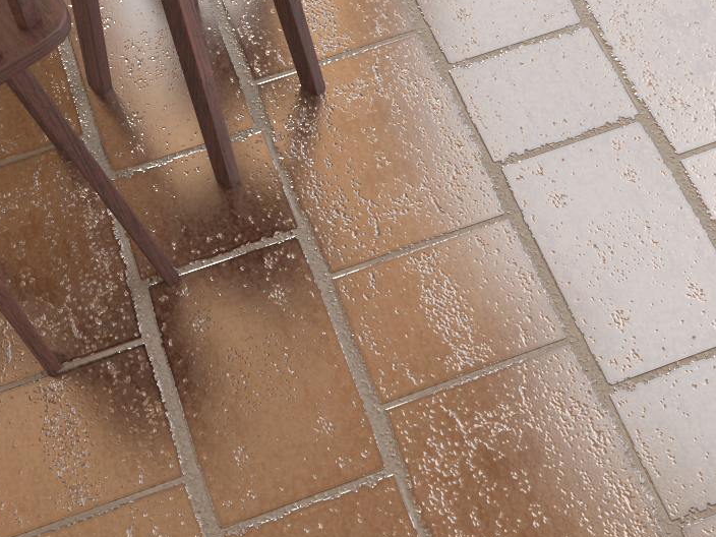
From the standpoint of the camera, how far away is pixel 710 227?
1974 millimetres

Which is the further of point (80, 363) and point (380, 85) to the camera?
point (380, 85)

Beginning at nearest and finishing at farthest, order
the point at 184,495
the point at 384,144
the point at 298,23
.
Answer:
the point at 184,495 → the point at 298,23 → the point at 384,144

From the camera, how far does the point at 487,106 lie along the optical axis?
6.83 ft

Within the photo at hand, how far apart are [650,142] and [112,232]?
3.97 feet

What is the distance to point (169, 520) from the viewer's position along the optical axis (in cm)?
172

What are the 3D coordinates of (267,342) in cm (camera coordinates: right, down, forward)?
(-19, 15, 186)

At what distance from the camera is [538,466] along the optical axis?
5.83 feet

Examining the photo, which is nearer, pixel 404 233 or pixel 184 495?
pixel 184 495

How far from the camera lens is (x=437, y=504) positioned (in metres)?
1.74

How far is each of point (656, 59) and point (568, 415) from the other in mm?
886

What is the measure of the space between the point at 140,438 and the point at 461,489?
2.09ft

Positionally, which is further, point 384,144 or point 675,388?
point 384,144

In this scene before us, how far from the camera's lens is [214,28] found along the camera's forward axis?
2.15 m

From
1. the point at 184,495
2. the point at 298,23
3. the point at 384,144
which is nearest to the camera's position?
the point at 184,495

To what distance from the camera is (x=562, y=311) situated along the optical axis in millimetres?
1896

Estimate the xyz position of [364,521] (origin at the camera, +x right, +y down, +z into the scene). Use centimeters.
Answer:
(1, 48, 173)

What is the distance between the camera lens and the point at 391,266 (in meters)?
1.93

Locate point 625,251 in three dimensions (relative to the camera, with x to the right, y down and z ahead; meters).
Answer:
(0.57, -0.04, 1.95)

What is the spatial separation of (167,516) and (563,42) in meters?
1.39

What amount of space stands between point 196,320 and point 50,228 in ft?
1.31

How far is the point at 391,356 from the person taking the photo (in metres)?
1.85

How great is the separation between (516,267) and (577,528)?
1.76 ft
